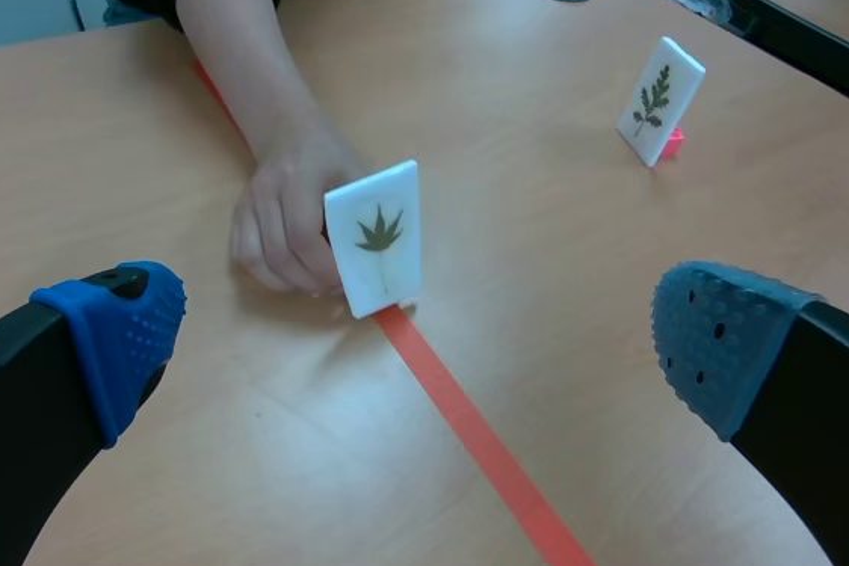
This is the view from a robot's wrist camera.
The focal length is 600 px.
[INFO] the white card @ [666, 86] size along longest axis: 3 in
